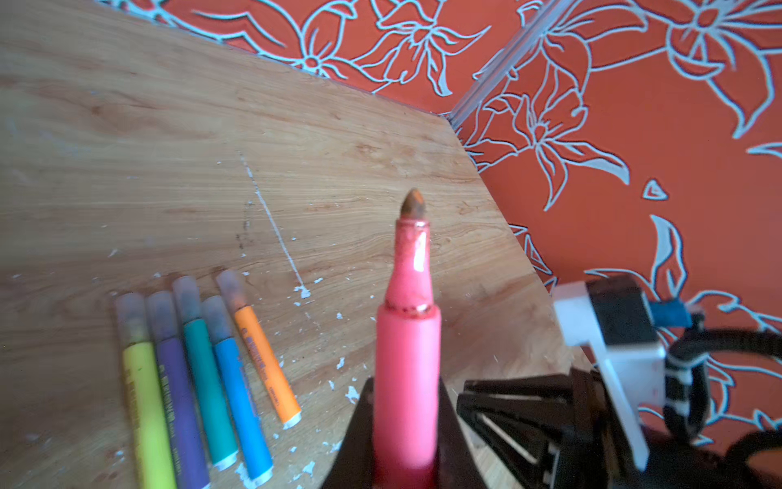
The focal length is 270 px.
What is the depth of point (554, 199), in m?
0.68
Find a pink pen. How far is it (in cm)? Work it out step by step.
Location: (408, 314)
Opposite edges: (376, 338), (440, 340)
Apparent span = sqrt((440 - 376)**2 + (340 - 338)**2) = 64 px
Actual span ~ 1.4 cm
Depth = focal length * actual span / apparent span = 270 * 1.4 / 64 = 5.9 cm
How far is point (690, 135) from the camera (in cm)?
50.6
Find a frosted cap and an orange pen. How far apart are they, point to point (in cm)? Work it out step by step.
Frosted cap: at (131, 320), depth ~ 19.8 cm
Orange pen: at (232, 291), depth ~ 23.9 cm
Gap across the image ~ 4.9 cm
Depth gap = 23.9 - 19.8 = 4.1 cm
Distance = sqrt(gap across the image**2 + depth gap**2) = sqrt(4.9**2 + 4.1**2) = 6.4 cm
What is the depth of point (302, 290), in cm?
28.7
